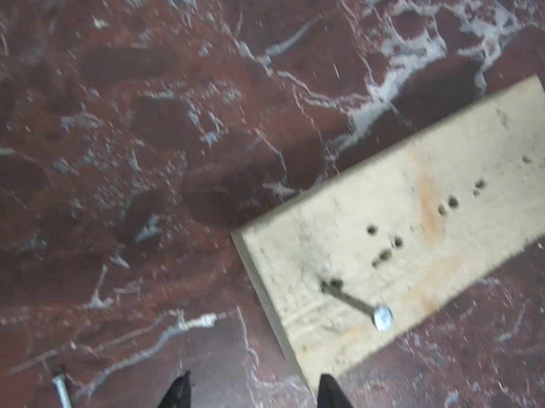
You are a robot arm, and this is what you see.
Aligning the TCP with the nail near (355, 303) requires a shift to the right.
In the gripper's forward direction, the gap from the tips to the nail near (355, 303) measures 0.04m.
